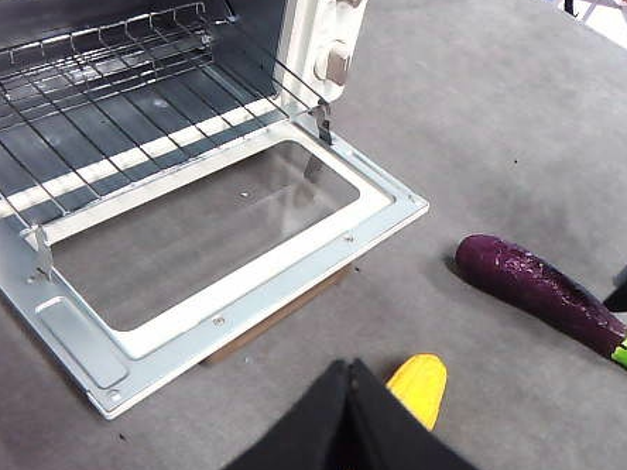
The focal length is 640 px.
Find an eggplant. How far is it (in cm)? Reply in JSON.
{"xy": [494, 264], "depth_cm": 50.9}
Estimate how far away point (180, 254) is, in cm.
48.8
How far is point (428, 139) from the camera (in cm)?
65.6
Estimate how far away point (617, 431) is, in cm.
46.8
